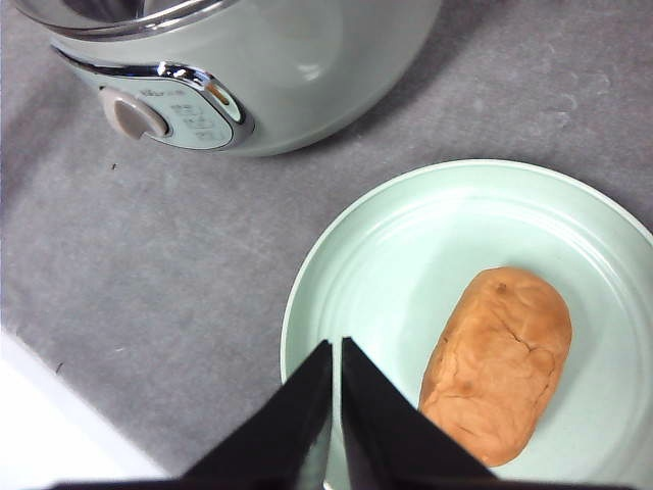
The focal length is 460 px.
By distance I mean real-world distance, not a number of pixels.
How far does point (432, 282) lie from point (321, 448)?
0.184 meters

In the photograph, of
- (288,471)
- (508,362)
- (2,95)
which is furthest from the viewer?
(2,95)

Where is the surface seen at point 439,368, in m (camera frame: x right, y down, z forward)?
(0.047, 0.056, 0.207)

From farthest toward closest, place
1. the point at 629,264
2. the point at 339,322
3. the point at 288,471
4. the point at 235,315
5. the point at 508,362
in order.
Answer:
the point at 235,315 → the point at 339,322 → the point at 629,264 → the point at 508,362 → the point at 288,471

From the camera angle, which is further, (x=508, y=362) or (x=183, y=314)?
(x=183, y=314)

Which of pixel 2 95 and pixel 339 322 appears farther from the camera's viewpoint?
pixel 2 95

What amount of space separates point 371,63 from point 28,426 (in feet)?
1.099

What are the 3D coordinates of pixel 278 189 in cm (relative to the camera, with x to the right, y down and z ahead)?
(-4.0, -3.8, 32.1)

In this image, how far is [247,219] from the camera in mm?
320

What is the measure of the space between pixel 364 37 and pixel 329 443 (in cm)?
20.2

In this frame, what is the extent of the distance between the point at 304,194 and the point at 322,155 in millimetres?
30

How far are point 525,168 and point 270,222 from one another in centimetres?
16.3

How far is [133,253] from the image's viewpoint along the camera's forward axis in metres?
0.342

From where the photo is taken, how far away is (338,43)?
9.14 inches

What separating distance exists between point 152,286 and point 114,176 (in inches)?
4.13

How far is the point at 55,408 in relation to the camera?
1.056ft

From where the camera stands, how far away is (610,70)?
0.899 ft

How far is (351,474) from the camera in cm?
10.0

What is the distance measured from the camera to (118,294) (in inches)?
13.17

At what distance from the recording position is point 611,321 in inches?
9.15

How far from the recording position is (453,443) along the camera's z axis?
0.076m

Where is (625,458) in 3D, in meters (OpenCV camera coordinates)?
(0.136, 0.101, 0.216)

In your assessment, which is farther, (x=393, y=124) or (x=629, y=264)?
(x=393, y=124)
